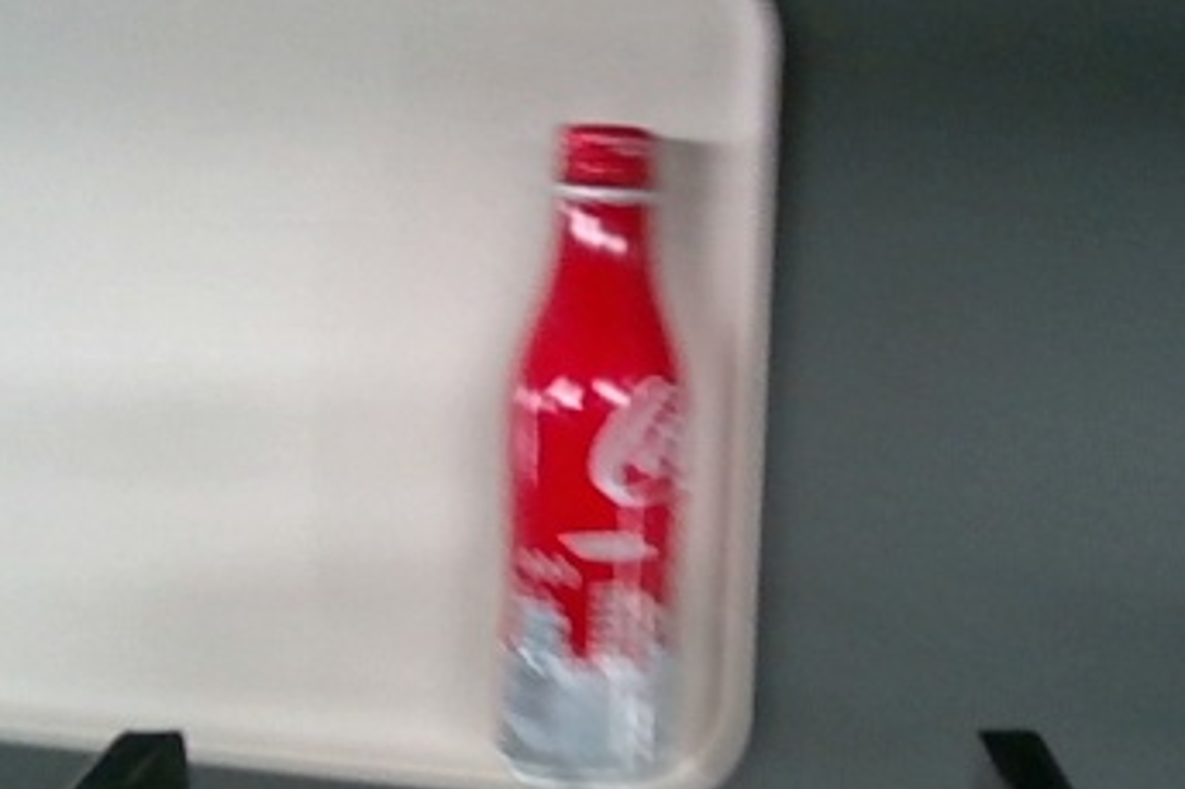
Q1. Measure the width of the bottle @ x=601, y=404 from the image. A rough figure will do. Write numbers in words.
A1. Five centimetres.

